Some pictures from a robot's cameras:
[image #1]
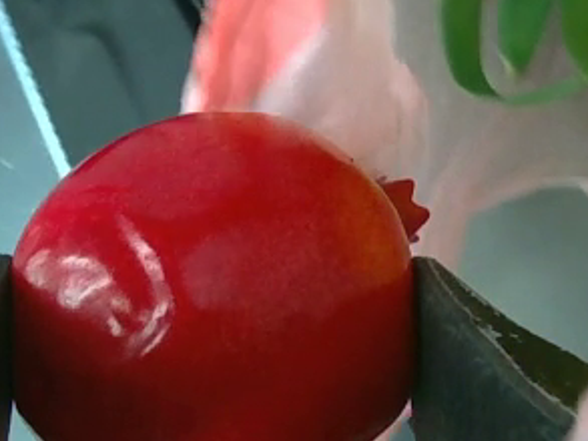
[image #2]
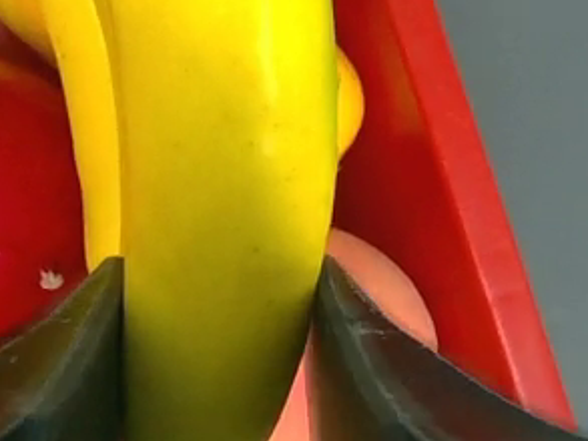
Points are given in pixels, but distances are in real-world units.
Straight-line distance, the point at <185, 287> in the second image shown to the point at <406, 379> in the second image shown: 4.0 centimetres.
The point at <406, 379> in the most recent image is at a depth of 9.2 centimetres.
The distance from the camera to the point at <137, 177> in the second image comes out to 11.6 centimetres.
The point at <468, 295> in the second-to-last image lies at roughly 12.5 centimetres from the camera.
